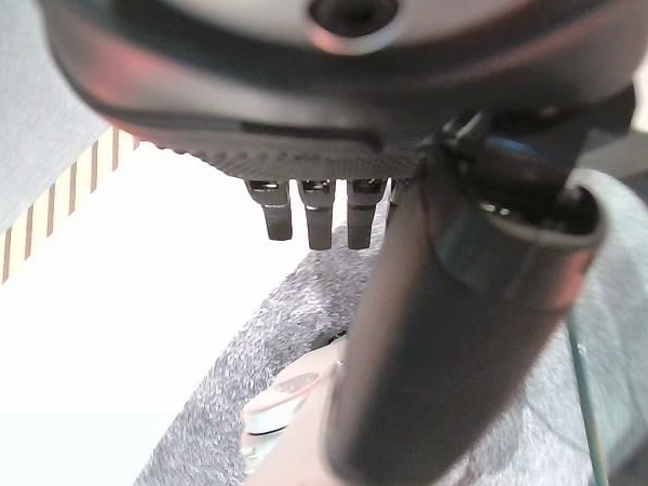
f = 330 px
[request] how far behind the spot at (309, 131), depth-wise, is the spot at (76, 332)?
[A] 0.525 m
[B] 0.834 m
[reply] [A] 0.525 m
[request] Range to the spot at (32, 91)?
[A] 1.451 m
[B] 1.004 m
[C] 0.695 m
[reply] [C] 0.695 m
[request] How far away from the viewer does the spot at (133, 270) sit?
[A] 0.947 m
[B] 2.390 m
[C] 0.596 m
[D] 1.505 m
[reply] [C] 0.596 m
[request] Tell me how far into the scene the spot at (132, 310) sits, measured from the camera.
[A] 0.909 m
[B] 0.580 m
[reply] [B] 0.580 m
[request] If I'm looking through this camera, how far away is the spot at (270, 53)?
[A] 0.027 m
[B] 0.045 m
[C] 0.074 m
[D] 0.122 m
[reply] [B] 0.045 m
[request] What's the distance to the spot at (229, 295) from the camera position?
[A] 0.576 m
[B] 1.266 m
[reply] [A] 0.576 m
